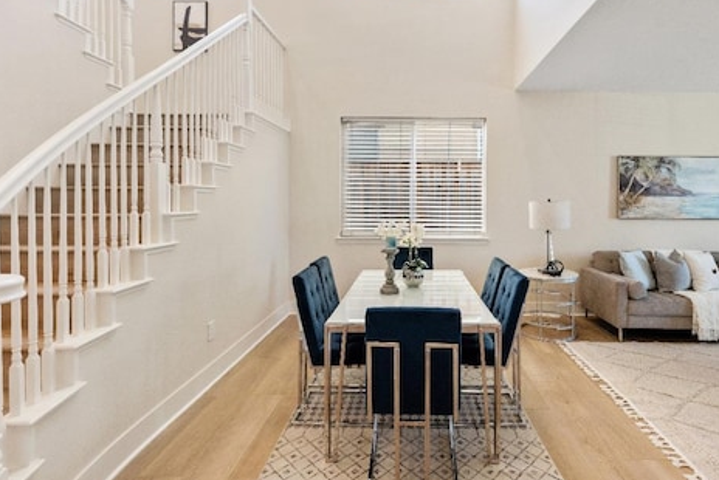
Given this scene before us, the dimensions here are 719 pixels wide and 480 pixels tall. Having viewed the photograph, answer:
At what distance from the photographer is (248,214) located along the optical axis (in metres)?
4.09

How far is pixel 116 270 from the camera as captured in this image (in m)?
2.47

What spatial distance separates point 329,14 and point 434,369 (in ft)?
14.3

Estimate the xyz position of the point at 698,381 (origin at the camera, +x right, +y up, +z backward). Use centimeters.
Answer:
(252, -105, -320)

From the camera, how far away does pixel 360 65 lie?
5.08 meters

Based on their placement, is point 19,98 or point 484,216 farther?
point 484,216

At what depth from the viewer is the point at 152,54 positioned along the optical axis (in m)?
5.22

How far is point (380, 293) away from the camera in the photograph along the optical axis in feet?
10.1

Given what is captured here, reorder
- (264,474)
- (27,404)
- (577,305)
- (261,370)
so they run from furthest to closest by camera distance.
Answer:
1. (577,305)
2. (261,370)
3. (264,474)
4. (27,404)

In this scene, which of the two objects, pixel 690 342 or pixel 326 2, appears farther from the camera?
pixel 326 2

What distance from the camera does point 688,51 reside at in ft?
10.8

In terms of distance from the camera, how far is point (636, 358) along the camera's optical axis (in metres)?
3.71

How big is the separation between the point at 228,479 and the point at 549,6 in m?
3.90

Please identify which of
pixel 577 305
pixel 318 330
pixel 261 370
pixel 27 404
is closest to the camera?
pixel 27 404

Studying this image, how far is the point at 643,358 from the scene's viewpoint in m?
3.70

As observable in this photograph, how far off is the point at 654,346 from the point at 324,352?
10.6 ft

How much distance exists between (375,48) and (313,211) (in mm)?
1952

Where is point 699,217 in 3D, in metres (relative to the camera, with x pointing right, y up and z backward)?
(3.81, 0.25, -4.71)

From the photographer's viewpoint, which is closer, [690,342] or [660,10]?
[660,10]

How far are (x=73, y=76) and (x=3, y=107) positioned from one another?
2.03ft

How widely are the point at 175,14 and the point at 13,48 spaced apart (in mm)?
2596

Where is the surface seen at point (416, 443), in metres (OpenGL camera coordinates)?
(0.33, -1.13, -2.62)

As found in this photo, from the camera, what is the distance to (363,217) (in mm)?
5259
